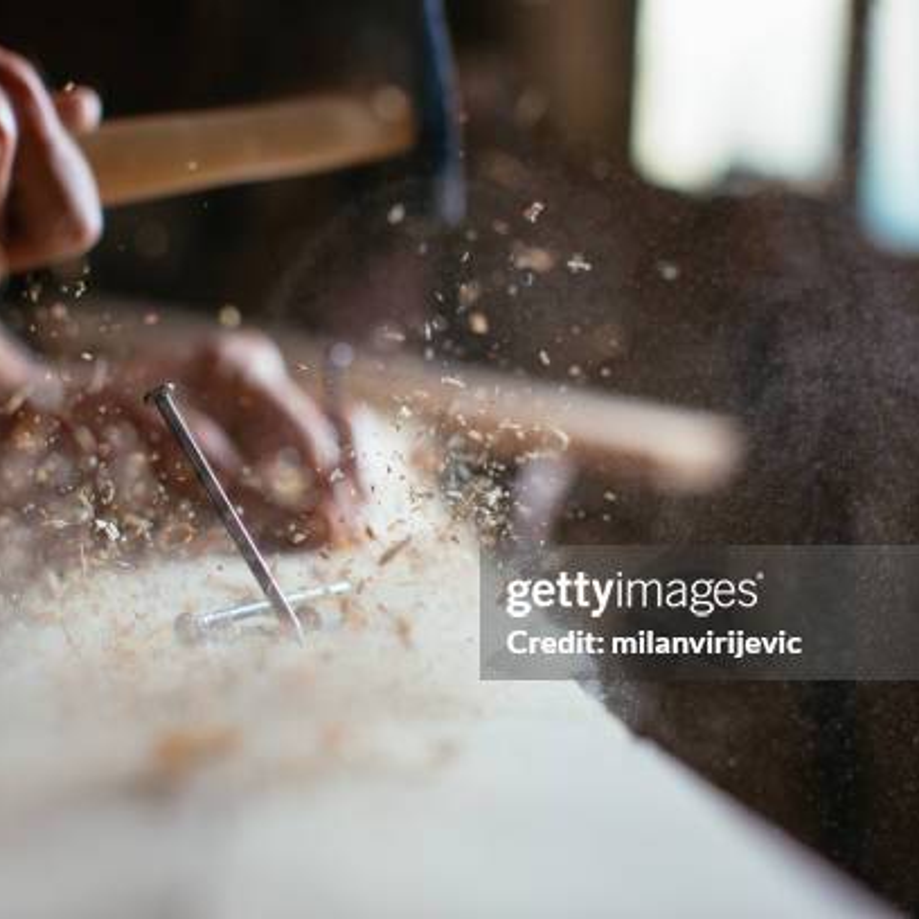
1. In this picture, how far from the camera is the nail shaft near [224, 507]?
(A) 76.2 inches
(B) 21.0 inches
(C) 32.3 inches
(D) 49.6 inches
(B)
